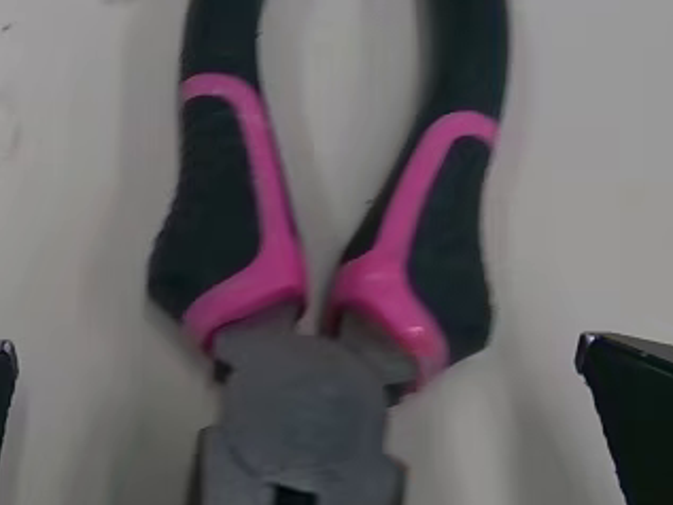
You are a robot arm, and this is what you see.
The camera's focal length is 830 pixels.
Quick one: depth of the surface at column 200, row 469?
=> That's 10.1 cm.
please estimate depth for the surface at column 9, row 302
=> That's 12.6 cm.
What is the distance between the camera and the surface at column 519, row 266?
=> The camera is 14.2 cm from the surface at column 519, row 266.
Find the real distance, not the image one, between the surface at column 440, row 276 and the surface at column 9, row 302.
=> About 6.6 cm, straight-line.
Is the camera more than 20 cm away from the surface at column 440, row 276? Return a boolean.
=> false
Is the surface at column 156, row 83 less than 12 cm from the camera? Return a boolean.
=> false
